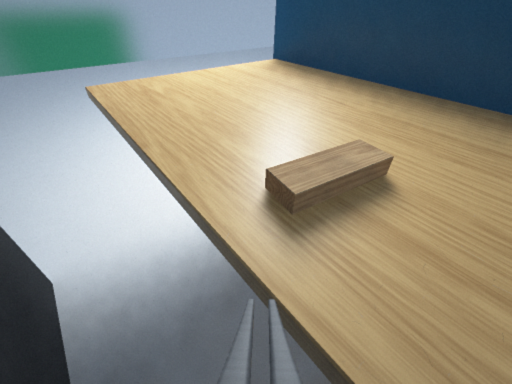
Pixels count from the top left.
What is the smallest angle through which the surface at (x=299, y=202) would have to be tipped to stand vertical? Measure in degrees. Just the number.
0

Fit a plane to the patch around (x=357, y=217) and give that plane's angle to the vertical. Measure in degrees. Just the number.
90

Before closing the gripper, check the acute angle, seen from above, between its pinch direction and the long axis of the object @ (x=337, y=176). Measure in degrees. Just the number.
32

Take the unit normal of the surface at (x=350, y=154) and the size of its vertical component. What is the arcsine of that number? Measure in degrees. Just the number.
90

